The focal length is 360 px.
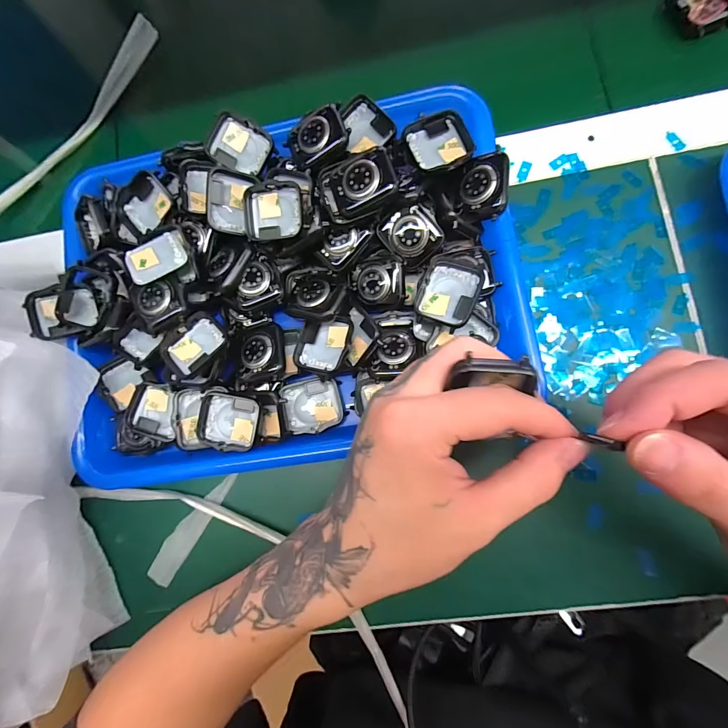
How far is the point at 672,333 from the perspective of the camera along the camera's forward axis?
9.79 inches

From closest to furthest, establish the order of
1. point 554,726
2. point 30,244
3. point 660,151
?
point 554,726 < point 660,151 < point 30,244

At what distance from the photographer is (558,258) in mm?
265

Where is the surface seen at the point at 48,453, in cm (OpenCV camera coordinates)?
(-22.1, 6.3, 25.2)

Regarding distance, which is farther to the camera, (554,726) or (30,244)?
(30,244)

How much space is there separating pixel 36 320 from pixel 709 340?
469 mm

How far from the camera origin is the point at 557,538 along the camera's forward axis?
0.825 ft

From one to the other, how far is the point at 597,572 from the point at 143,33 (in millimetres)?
556

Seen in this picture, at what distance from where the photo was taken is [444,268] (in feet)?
0.800

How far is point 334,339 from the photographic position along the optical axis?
0.259 metres

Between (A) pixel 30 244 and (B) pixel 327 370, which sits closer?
(B) pixel 327 370

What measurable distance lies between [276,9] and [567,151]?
2.485 m

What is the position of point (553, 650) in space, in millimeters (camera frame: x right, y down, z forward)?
(151, 228, 287)

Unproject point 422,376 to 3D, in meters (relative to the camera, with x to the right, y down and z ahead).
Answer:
(0.026, 0.006, 0.162)

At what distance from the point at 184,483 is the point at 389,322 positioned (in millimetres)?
194

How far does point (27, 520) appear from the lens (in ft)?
0.747

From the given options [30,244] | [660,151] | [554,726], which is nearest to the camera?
[554,726]

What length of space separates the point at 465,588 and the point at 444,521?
15.5cm

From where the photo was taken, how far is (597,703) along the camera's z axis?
27.0 cm

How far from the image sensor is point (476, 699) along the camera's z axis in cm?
27.0

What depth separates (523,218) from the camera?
270 millimetres

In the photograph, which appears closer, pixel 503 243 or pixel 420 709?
pixel 503 243

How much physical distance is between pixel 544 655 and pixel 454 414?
0.896ft
